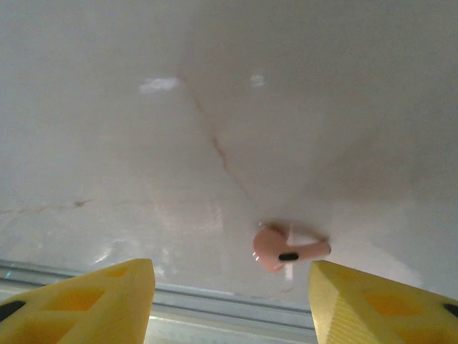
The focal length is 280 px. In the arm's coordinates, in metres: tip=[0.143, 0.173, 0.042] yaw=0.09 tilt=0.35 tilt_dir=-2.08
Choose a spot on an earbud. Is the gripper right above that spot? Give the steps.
Earbud: at (273, 251)
Going straight down, the gripper lands at: (246, 203)
Gap right in the image ≈ 0.014 m
Gap up in the image ≈ -0.015 m
Image right, in the arm's axes = (cos(yaw), sin(yaw)) = (cos(0.09), sin(0.09)) = (0.996, 0.090)
Image up, in the arm's axes = (-sin(yaw), cos(yaw)) = (-0.090, 0.996)
Move = gap right × image right + gap up × image up = 0.014 × (0.996, 0.090) + (-0.015) × (-0.090, 0.996) = (0.015, -0.014) m
New position = tip + move = (0.143, 0.173) + (0.015, -0.014) = (0.158, 0.159) m
Length of the move = √(0.015² + (-0.014)²) = 0.021 m
Lined up (within 0.02 m)? 0.021 ≥ 0.02, so no
